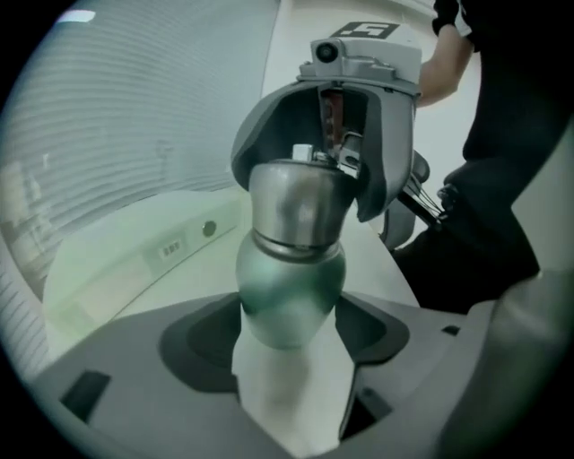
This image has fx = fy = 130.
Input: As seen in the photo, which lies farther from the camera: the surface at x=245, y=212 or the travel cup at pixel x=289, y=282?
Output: the surface at x=245, y=212
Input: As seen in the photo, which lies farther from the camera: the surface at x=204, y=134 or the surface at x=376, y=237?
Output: the surface at x=204, y=134
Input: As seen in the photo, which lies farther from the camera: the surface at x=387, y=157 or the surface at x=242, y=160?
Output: the surface at x=242, y=160
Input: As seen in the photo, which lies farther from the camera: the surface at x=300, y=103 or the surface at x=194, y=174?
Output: the surface at x=194, y=174
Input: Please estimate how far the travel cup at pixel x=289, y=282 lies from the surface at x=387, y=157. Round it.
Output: approx. 6 cm
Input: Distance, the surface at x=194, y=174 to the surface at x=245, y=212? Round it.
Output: approx. 28 cm
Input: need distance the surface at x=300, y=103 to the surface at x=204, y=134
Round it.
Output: approx. 50 cm
